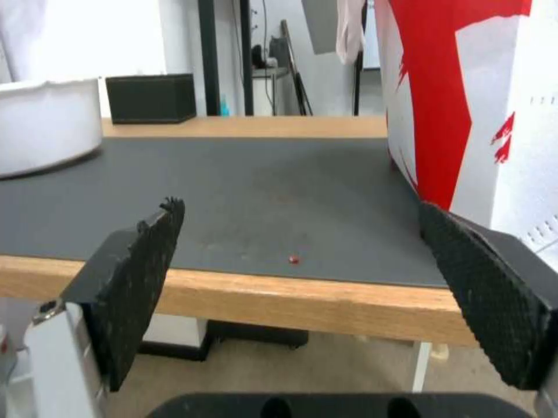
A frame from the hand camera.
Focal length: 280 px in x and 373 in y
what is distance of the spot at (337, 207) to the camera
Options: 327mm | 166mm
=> 327mm
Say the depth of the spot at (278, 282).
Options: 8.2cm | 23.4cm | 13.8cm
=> 23.4cm
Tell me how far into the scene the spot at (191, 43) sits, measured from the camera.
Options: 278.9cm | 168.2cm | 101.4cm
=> 101.4cm
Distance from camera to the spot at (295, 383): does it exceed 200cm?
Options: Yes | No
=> No
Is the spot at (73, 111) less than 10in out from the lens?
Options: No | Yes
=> No
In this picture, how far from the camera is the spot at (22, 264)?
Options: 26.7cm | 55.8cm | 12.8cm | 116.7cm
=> 26.7cm
